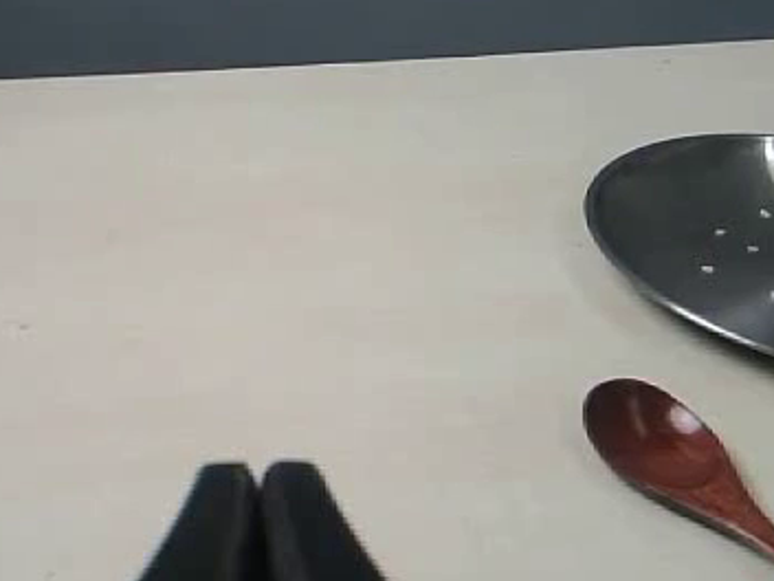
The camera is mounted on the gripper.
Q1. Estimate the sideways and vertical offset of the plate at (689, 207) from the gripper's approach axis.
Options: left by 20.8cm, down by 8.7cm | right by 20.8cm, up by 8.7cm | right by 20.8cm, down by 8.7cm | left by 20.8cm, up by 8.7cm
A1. right by 20.8cm, down by 8.7cm

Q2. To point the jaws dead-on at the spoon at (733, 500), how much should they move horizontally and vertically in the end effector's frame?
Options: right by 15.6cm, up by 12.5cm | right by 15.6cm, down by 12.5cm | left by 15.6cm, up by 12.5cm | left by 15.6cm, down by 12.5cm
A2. right by 15.6cm, down by 12.5cm

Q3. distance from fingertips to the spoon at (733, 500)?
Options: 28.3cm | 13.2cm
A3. 28.3cm

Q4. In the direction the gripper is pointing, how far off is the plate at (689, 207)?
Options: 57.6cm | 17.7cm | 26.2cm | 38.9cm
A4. 38.9cm

